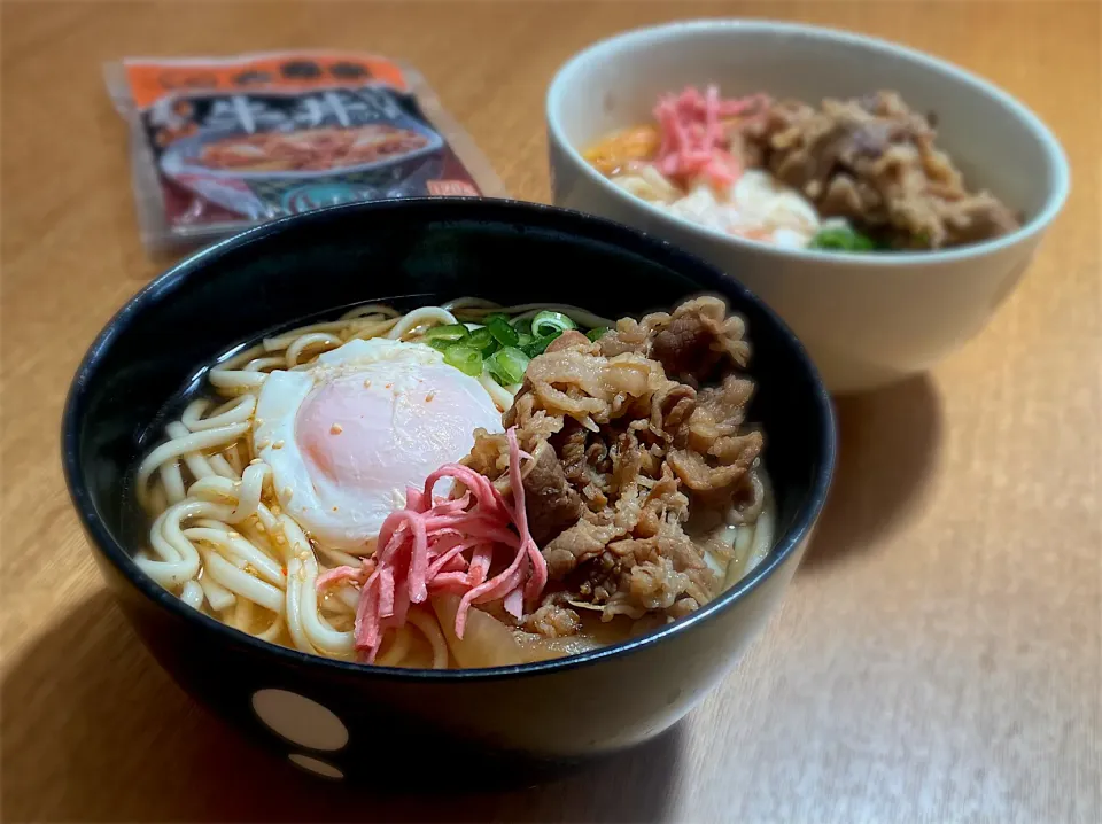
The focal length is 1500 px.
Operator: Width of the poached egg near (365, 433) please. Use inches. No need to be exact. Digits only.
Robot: 2
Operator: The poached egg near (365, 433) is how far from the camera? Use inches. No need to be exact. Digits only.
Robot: 14
